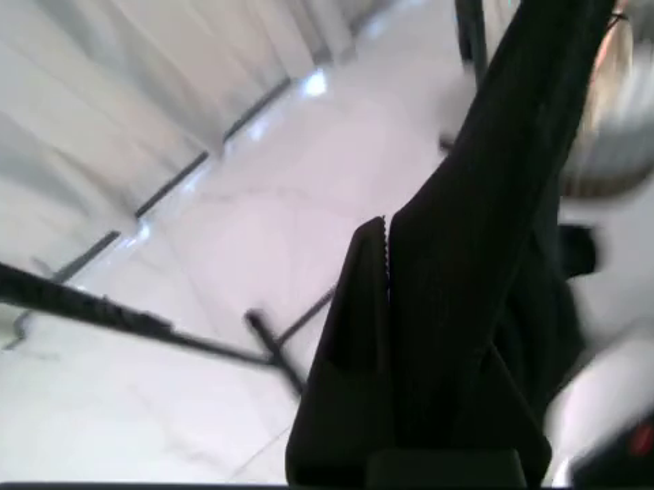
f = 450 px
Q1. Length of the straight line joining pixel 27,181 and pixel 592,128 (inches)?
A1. 55.2 in

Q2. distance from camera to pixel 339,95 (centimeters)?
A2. 144.0 cm

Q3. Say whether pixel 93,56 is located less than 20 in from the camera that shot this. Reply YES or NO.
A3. NO

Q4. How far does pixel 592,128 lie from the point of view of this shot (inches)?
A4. 29.6 in

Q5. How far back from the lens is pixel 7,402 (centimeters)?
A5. 145.3 cm

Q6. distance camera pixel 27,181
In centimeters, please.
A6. 126.5 cm

